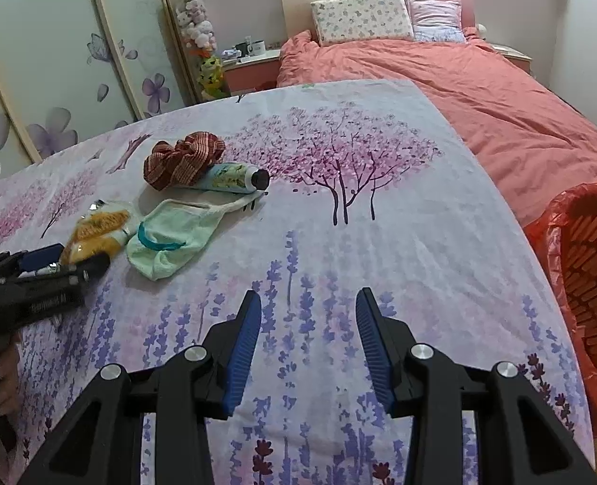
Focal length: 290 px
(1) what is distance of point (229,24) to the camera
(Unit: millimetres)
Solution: 1733 millimetres
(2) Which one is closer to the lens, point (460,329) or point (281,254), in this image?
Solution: Point (460,329)
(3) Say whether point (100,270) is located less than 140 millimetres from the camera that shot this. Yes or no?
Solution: No
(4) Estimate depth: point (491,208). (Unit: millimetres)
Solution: 193 millimetres
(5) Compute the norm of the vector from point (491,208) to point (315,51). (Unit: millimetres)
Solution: 1670 millimetres
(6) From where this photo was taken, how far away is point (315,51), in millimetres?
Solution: 1456 millimetres
